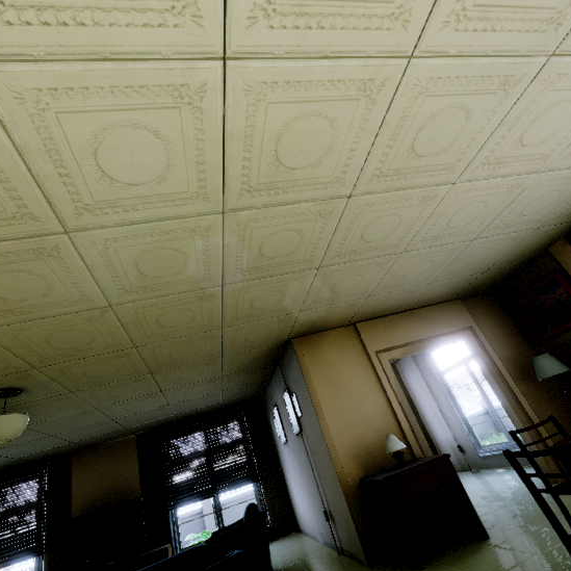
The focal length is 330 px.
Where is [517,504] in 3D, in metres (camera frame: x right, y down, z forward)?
(2.86, 2.72, 4.30)

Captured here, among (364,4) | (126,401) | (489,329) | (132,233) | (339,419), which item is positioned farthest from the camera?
(489,329)

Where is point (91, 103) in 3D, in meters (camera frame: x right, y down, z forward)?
(-0.89, -0.83, 1.46)

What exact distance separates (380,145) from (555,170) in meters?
2.16

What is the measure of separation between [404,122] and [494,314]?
4.96 m

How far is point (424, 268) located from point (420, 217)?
1.29 metres

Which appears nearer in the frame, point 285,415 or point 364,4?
point 364,4

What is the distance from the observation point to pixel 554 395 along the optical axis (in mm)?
5303

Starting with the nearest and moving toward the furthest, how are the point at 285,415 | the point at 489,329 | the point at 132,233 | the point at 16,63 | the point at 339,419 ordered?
the point at 16,63 < the point at 132,233 < the point at 339,419 < the point at 489,329 < the point at 285,415

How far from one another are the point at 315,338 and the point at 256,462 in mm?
4216

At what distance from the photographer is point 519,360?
218 inches

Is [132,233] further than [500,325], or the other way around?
[500,325]

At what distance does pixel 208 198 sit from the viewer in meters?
2.16

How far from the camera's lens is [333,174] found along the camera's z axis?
2.35 meters

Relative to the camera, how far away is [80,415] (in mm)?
5159

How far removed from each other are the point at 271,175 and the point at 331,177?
46 cm

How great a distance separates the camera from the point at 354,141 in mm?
2161

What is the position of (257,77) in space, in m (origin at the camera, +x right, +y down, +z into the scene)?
(-0.14, -1.01, 1.61)

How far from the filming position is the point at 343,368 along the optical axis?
494 centimetres

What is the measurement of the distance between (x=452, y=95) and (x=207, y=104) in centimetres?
151

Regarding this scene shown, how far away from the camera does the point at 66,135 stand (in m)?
1.54

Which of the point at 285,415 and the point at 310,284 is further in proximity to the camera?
the point at 285,415

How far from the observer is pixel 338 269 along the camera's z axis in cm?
362
